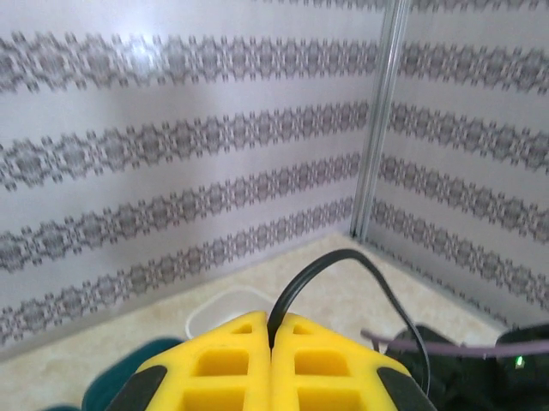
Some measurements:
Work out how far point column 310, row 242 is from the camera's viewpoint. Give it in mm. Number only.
941
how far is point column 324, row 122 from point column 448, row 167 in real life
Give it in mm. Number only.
300
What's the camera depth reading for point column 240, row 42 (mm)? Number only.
602
